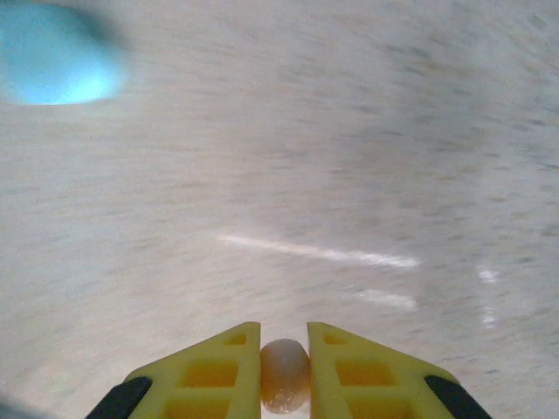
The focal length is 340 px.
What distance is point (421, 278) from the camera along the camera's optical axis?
0.487 feet

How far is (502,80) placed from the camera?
0.11 meters

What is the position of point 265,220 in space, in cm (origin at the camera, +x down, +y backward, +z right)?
(0.4, -16.6, -0.8)

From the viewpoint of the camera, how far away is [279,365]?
8.3cm

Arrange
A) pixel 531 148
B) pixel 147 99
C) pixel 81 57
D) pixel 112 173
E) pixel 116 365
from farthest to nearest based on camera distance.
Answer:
pixel 116 365 → pixel 112 173 → pixel 147 99 → pixel 81 57 → pixel 531 148

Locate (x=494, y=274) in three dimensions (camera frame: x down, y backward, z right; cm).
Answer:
(2.5, -13.7, 8.6)

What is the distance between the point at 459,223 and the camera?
0.13 metres

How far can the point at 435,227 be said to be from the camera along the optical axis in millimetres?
138

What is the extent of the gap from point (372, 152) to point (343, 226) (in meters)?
0.04

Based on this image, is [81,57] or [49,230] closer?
[81,57]

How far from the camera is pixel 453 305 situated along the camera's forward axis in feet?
0.48

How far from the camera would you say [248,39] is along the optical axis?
13.6cm

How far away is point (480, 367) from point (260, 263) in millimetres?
113

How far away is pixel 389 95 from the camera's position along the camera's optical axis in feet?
0.41

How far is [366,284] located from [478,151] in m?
0.07

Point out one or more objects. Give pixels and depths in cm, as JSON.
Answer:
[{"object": "table", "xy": [349, 131], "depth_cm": 13.6}, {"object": "small earbud", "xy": [285, 374], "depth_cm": 8.1}]

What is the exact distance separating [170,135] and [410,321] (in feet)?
0.47

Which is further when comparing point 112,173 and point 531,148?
point 112,173
